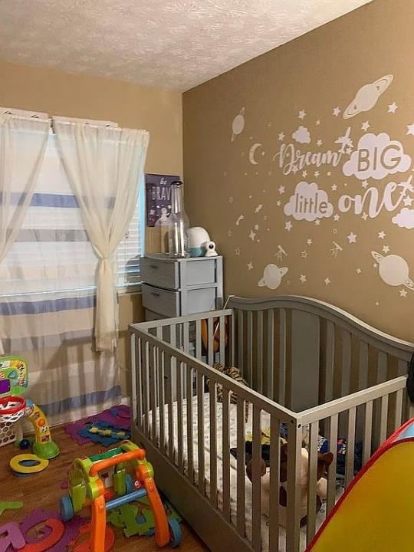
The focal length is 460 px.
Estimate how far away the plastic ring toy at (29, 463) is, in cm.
256.4
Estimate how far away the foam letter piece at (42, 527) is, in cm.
210.4
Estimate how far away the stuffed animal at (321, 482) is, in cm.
166.1
